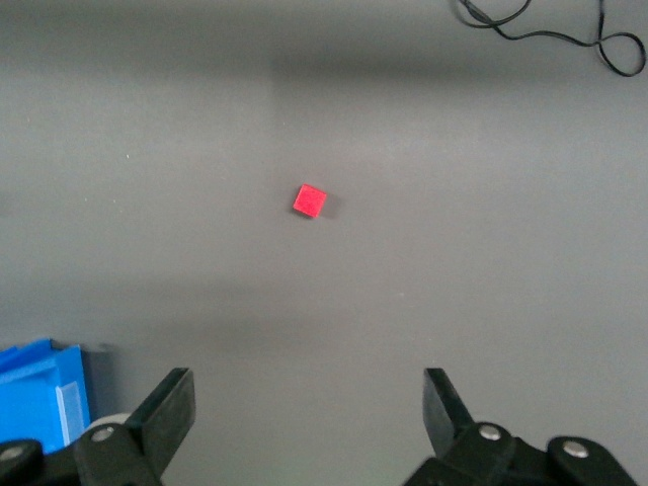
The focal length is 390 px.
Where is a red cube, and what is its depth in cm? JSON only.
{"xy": [309, 203], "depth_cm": 56.0}
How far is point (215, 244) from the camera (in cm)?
58.9
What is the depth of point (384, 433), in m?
0.644
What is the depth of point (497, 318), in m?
0.607
